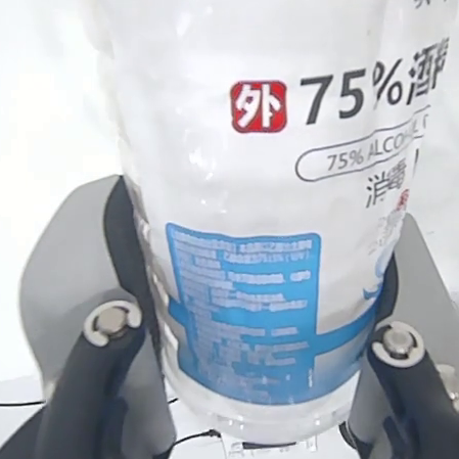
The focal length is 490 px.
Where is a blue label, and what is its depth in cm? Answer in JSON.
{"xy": [244, 309], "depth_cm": 9.1}
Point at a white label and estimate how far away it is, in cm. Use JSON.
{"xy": [281, 53], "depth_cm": 6.4}
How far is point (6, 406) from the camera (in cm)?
118.6
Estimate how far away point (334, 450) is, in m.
1.354
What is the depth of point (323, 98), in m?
0.068
